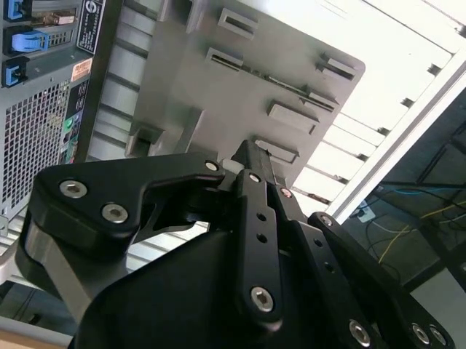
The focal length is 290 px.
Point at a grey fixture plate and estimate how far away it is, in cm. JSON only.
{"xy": [226, 62], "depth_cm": 28.2}
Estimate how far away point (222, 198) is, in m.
0.116
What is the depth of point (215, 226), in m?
0.115
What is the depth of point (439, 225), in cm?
139.9
